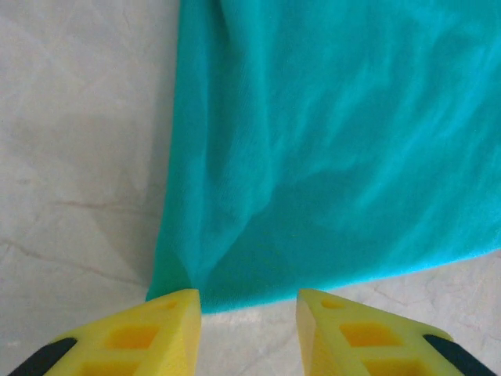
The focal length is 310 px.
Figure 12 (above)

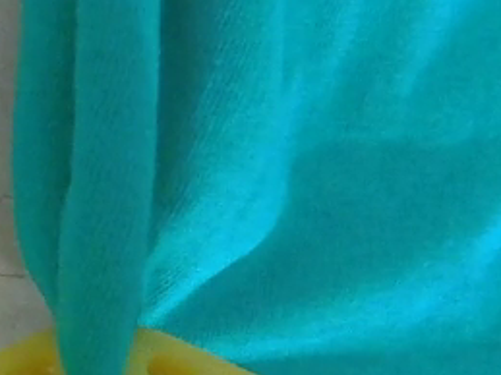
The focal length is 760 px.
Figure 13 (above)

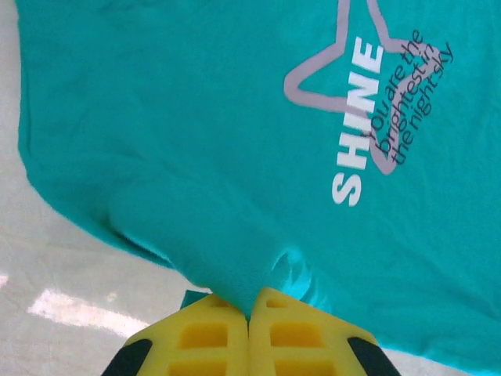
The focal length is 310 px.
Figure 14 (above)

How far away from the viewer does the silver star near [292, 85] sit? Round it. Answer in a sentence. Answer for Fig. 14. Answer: The silver star near [292, 85] sits about 24 cm away.
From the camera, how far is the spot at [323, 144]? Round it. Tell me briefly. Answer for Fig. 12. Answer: 12 cm or so.
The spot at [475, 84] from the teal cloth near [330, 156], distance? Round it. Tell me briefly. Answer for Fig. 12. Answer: Roughly 10 cm in a straight line.
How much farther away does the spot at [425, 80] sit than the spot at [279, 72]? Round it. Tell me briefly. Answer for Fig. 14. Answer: by 6 cm
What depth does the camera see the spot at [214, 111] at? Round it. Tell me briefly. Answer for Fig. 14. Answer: Somewhere near 21 cm.
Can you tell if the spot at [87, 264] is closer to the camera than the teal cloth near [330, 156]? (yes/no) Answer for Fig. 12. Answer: yes
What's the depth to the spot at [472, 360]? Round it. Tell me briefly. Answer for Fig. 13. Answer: Close to 14 cm.
